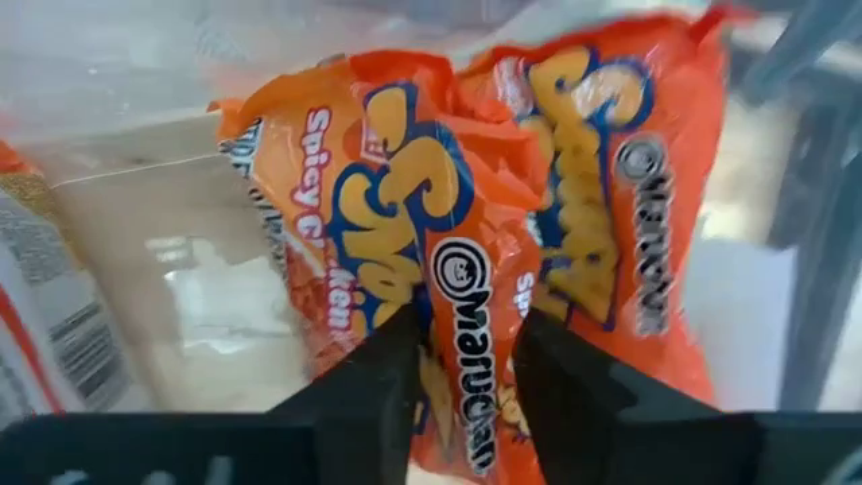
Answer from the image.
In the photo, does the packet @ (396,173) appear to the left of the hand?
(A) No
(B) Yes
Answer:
(B)
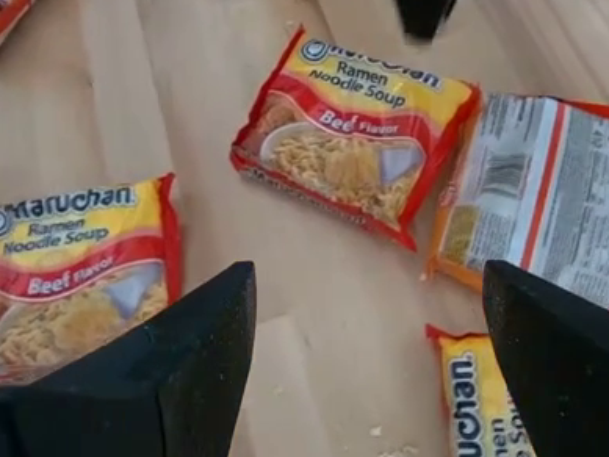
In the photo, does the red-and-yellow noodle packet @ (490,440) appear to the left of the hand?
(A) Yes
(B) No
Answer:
(B)
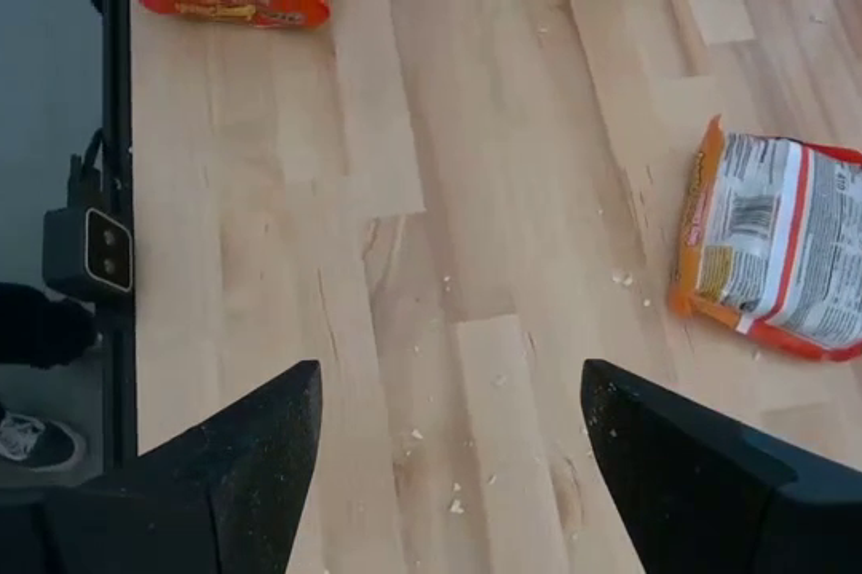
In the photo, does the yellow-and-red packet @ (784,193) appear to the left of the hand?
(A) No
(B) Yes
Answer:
(A)
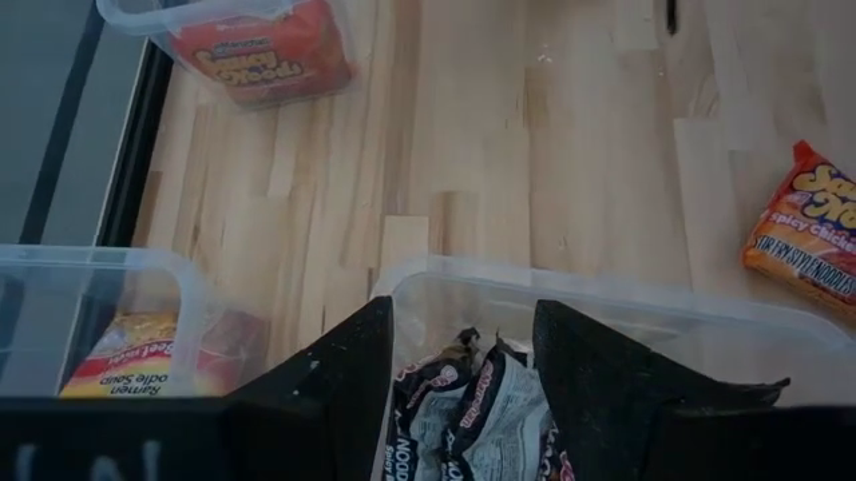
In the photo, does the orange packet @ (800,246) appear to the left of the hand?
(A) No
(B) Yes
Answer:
(A)
